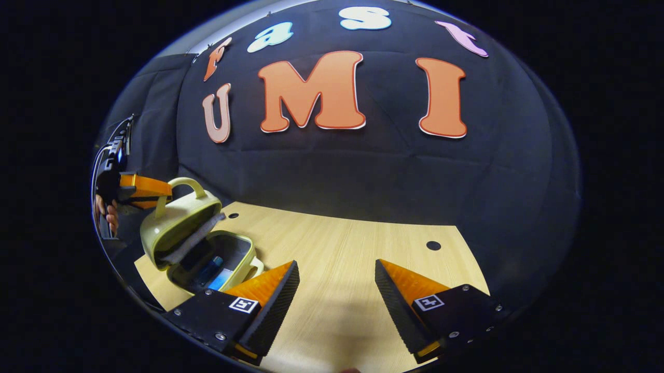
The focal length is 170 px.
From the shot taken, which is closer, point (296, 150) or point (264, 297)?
point (264, 297)

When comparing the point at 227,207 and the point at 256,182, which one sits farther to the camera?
the point at 227,207

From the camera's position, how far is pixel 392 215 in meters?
0.569

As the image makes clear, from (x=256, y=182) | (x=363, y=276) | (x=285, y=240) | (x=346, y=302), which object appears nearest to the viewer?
(x=346, y=302)

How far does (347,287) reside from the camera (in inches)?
14.39

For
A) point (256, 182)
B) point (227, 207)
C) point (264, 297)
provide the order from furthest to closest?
point (227, 207), point (256, 182), point (264, 297)

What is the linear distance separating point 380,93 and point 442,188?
36.9cm

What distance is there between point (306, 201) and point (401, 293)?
0.573m

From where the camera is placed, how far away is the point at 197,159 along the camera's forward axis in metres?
0.691

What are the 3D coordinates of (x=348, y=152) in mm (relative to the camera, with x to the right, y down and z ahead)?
(55, -168, 478)

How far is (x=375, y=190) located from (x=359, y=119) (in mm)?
249

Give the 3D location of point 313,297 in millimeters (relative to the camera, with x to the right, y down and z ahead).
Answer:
(-38, 249, 339)

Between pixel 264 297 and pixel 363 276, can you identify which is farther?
pixel 363 276

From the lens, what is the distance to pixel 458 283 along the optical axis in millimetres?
307

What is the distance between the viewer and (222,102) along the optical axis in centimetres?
47.1

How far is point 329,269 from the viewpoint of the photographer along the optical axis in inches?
16.77

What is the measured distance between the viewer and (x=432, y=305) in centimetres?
6.2

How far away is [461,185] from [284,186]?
24.52 inches

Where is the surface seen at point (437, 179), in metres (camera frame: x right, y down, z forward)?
(0.326, -0.081, 0.445)

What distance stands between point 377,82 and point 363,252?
1.796ft

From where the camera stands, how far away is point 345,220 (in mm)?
648

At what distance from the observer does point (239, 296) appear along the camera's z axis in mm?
82

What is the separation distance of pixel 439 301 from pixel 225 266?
1.625 feet
